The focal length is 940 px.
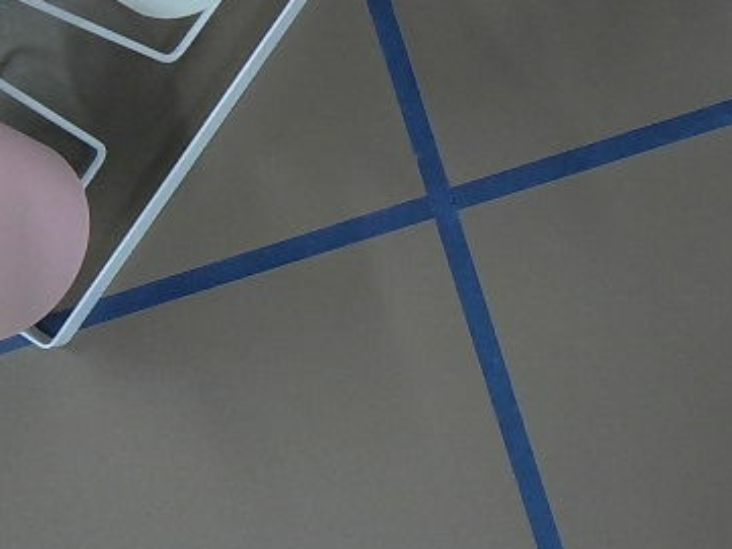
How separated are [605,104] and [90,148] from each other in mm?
218

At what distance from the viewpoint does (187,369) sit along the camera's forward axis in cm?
40.3

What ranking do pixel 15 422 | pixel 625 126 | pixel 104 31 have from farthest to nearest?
pixel 15 422 > pixel 625 126 > pixel 104 31

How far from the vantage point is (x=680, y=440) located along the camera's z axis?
378 mm

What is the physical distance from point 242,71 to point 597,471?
22.0cm

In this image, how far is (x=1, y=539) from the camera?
412 mm

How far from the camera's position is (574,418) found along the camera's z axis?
1.257ft

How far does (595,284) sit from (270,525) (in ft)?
0.545

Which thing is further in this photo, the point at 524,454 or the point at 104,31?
the point at 524,454

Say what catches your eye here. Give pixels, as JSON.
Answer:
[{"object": "wire cup rack", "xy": [76, 25]}]

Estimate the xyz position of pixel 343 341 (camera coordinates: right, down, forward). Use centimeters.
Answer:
(-0.9, 2.8, 39.5)

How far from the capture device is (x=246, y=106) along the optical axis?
0.400m

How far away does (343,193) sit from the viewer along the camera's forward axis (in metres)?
0.395

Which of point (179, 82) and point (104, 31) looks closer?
point (104, 31)

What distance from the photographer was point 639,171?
37.9 centimetres

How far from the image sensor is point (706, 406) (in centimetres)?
37.7

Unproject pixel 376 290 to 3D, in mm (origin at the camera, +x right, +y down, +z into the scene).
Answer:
(4, 7, 393)

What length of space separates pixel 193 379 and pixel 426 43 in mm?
171
